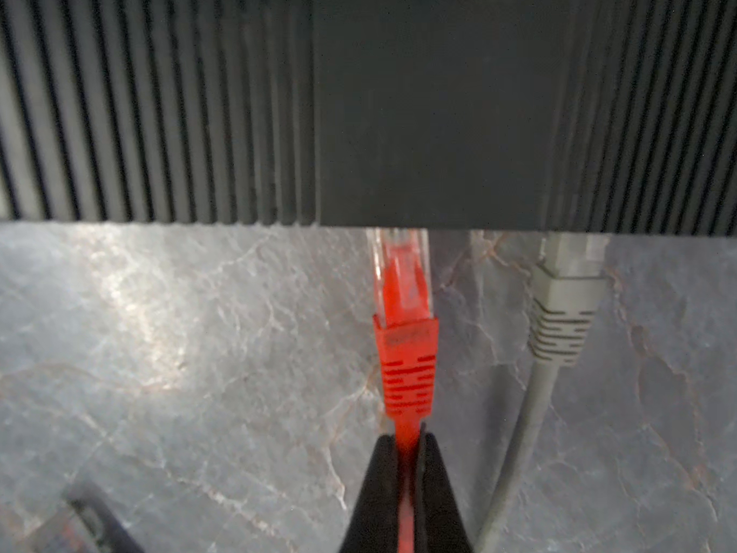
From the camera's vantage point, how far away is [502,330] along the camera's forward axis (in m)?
0.10

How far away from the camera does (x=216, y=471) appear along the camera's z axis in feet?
0.37

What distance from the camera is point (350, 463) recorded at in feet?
0.37

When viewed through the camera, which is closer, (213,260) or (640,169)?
(640,169)

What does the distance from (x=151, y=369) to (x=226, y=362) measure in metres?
0.02

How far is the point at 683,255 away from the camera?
9.4cm

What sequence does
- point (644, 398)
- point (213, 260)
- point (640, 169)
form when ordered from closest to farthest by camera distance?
point (640, 169)
point (213, 260)
point (644, 398)

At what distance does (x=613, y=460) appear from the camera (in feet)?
0.40

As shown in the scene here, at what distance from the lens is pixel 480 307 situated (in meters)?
0.10

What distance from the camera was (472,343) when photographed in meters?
0.10

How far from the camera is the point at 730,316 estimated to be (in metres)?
0.10

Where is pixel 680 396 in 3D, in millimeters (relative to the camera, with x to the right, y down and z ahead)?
(101, 36, 112)

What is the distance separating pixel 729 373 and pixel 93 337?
184 mm

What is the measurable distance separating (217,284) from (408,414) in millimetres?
54

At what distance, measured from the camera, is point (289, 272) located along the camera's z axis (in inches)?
3.60

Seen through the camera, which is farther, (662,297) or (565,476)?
(565,476)

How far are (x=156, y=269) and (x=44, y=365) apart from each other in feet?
0.12

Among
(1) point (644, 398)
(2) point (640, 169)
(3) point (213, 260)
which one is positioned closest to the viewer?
(2) point (640, 169)

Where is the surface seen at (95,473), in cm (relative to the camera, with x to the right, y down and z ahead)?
(-7.3, 5.0, 11.0)

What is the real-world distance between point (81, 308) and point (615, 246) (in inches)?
5.29

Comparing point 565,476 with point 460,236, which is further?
point 565,476

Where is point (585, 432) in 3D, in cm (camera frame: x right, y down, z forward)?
(7.0, 4.7, 11.5)

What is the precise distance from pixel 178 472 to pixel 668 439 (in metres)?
0.15
